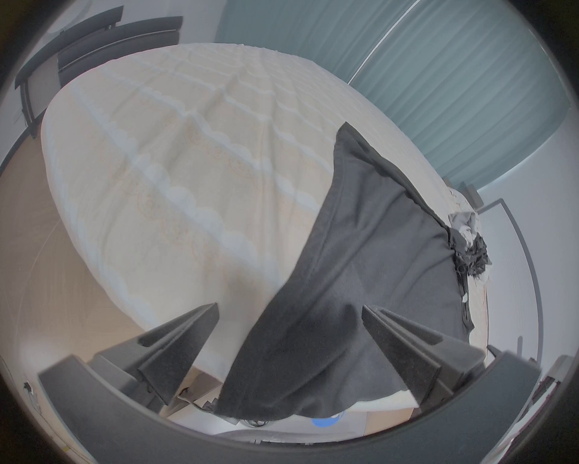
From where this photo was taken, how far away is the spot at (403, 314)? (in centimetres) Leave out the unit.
13.5
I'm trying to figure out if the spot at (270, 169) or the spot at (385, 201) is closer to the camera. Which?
spot at (270, 169)
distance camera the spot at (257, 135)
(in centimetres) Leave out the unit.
15.9
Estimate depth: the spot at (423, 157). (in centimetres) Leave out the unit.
79.9
